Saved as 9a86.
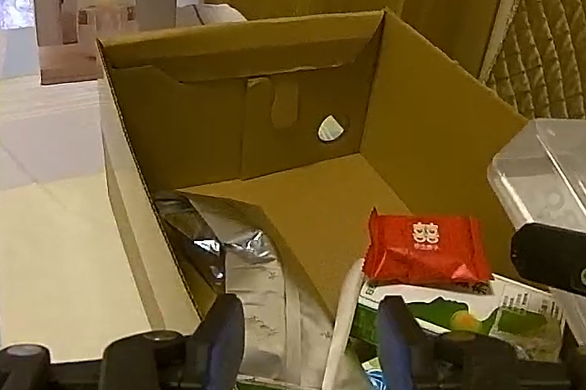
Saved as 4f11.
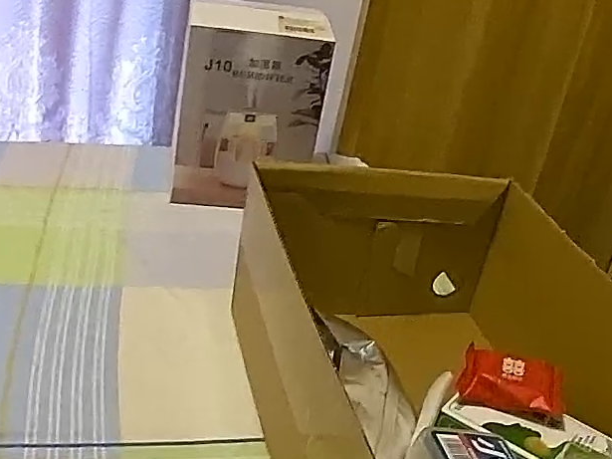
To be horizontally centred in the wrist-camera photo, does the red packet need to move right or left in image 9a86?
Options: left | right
left
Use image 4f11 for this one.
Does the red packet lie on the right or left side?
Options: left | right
right
